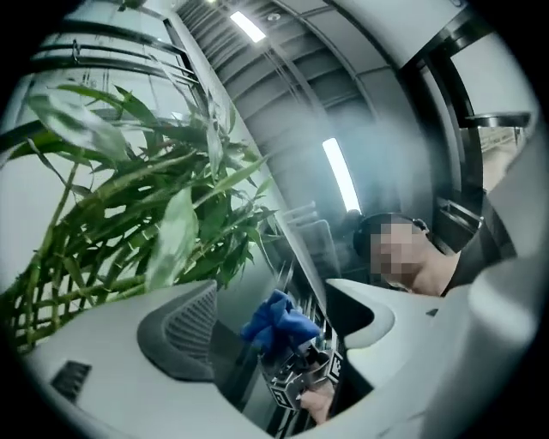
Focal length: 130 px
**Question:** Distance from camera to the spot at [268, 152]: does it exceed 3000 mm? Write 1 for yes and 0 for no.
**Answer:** 0

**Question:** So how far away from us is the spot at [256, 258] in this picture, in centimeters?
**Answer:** 131.0 cm

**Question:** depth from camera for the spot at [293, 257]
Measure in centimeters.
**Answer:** 179.3 cm

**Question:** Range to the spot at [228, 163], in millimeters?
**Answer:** 329 mm

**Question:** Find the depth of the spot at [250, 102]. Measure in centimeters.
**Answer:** 179.2 cm

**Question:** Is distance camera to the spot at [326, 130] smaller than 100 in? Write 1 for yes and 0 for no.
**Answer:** 1

